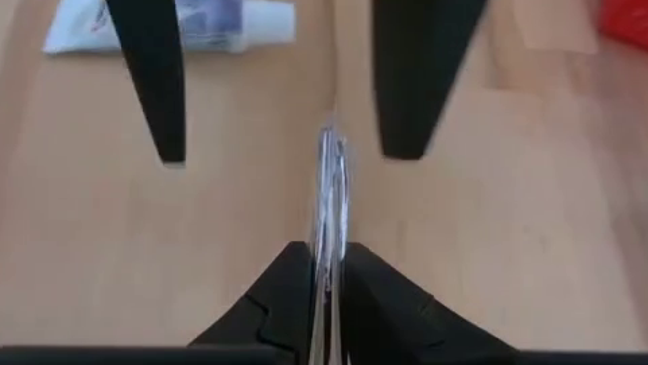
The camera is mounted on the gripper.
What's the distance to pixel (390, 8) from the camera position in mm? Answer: 87 mm
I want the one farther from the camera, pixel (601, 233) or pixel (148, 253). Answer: pixel (601, 233)
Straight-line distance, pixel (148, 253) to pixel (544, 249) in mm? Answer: 150 mm
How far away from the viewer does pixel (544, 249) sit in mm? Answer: 178 mm
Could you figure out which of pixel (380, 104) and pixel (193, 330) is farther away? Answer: pixel (193, 330)
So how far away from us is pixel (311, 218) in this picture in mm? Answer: 164 mm
